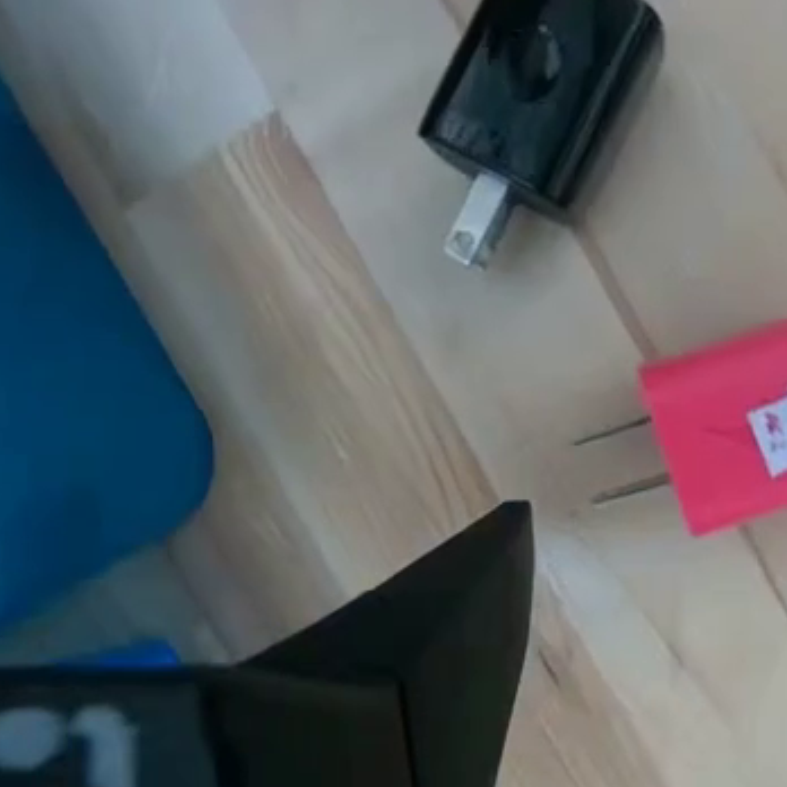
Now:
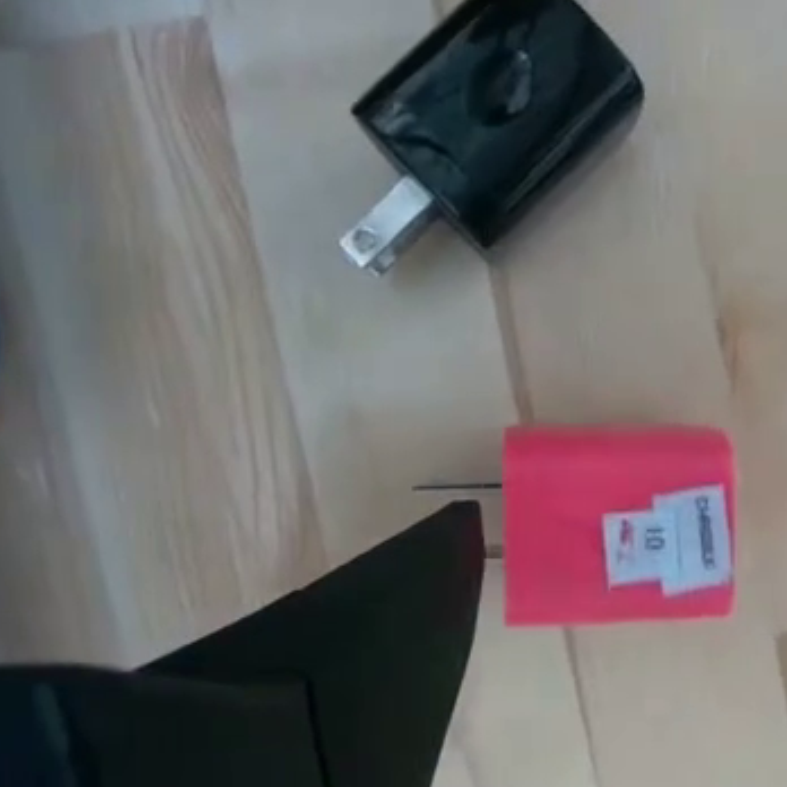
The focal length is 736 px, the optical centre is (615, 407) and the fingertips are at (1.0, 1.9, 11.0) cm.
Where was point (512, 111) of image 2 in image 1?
[550, 77]
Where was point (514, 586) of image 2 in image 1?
[687, 501]
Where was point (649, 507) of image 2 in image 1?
out of view
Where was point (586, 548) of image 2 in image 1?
[741, 448]
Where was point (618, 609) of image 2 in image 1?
[786, 494]
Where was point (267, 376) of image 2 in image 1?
[421, 392]
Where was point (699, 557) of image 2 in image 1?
out of view
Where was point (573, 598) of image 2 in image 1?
[742, 496]
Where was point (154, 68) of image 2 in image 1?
[254, 168]
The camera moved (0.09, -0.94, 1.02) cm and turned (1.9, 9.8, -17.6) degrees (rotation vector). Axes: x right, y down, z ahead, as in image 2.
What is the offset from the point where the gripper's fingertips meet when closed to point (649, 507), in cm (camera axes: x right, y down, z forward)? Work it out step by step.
Match in image 1: out of view, so can't triangulate
Estimated depth ≈ 12.0 cm
Right of the camera = (x − centre x) × depth / focal length = (649 − 615) × 12.0 / 736 = 0.6 cm
Down from the camera = (y − centre y) × depth / focal length = (507 − 407) × 12.0 / 736 = 1.6 cm
Offset = (right, down, depth) − fingertips = (0.6, 1.6, 12.0) − (1.0, 1.9, 11.0) = (-0.4, -0.3, 1.0) cm
Is that point where the fingertips would close? maybe
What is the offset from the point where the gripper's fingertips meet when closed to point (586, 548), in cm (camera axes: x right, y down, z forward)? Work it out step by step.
Match in image 1: (741, 448)
Lens distortion: small
Without the rotation = (741, 448) rotated by (-1.9, -9.8, 17.6) degrees = (594, 488)
Parallax in y = 488 − 548 = -60 px
Pixels from centre = 488 − 407 = 81 px
Depth = (focal length × move down − pixels from centre × move ahead) / parallax = (736 × (-0.94) − 81 × 1.02) / (-60) = (-691.84 − 82.62) / (-60) = -774.46 / (-60) = 12.9 cm
Right of the camera = (x − centre x) × depth / focal length = (586 − 615) × 12.9 / 736 = -0.5 cm
Down from the camera = (y − centre y) × depth / focal length = (548 − 407) × 12.9 / 736 = 2.5 cm
Offset = (right, down, depth) − fingertips = (-0.5, 2.5, 12.9) − (1.0, 1.9, 11.0) = (-1.5, 0.6, 1.9) cm
Is that point where the fingertips would close? no
